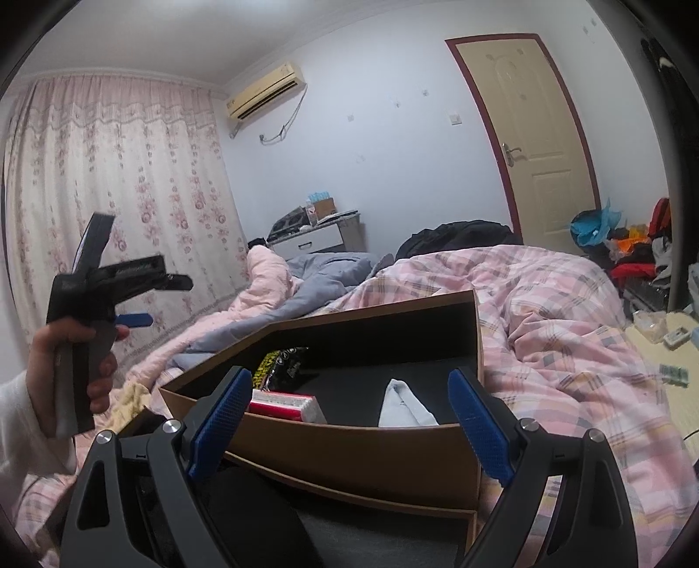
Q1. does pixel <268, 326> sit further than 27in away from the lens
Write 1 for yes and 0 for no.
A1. 0

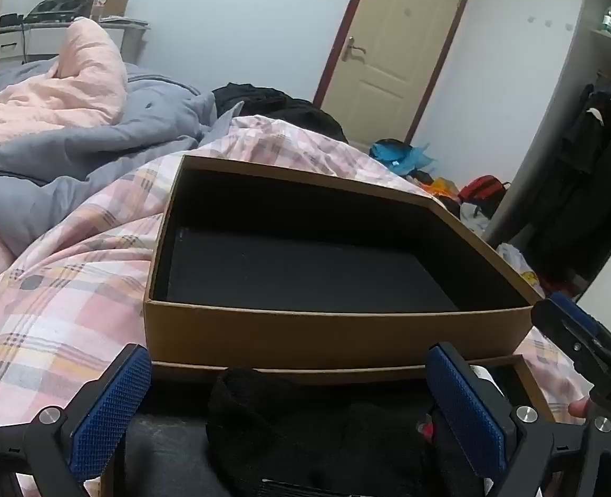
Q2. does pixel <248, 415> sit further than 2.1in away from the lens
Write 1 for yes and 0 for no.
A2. 1

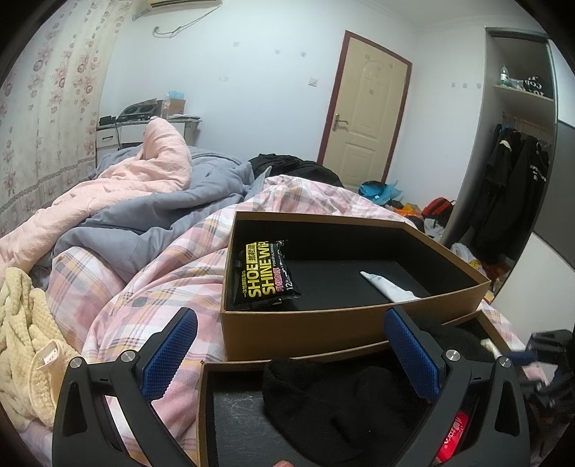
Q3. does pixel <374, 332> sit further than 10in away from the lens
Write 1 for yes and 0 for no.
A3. 0

